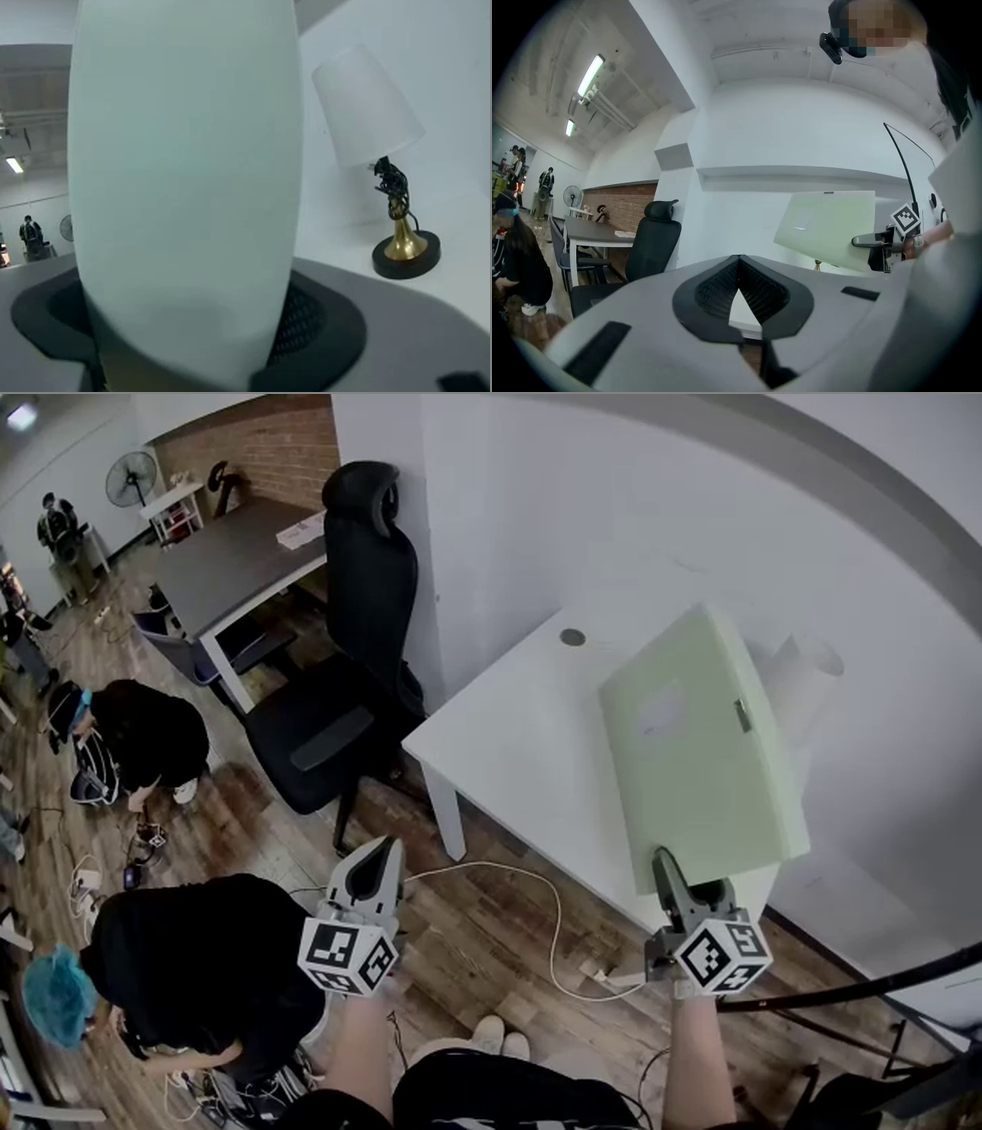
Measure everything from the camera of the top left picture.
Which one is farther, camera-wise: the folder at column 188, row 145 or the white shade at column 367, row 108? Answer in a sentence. The white shade is the farther one.
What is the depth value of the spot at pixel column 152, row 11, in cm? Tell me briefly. 3.9 cm from the camera.
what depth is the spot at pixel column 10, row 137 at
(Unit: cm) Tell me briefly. 185.2 cm.
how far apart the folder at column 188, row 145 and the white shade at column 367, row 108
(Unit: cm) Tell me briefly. Roughly 33.5 cm in a straight line.
